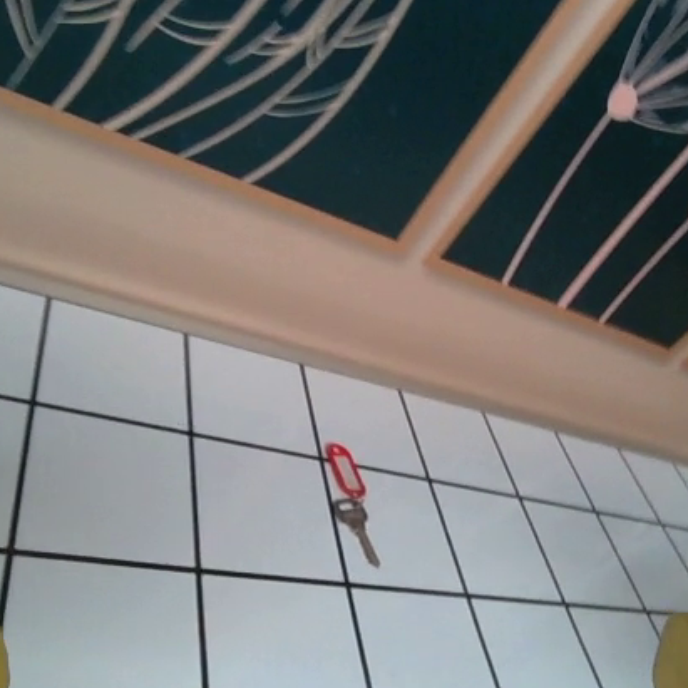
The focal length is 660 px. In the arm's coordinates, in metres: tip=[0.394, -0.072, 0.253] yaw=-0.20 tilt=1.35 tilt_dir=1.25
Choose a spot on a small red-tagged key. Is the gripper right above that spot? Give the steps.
Small red-tagged key: at (345, 472)
Where the gripper would land: below the image
Offset right in the image ≈ 0.141 m
Offset up in the image ≈ 0.288 m
Image right, in the arm's axes = (cos(yaw), sin(yaw)) = (cos(-0.20), sin(-0.20)) = (0.980, -0.199)
Image up, in the arm's axes = (-sin(yaw), cos(yaw)) = (0.199, 0.980)
Move = offset right · image right + offset up · image up = 0.141 · (0.980, -0.199) + 0.288 · (0.199, 0.980) = (0.195, 0.254) m
Target = tip + move = (0.394, -0.072) + (0.195, 0.254) = (0.589, 0.182) m
Length of the move = √(0.195² + 0.254²) = 0.320 m
Lined up (within 0.02 m)? 0.320 ≥ 0.02, so no
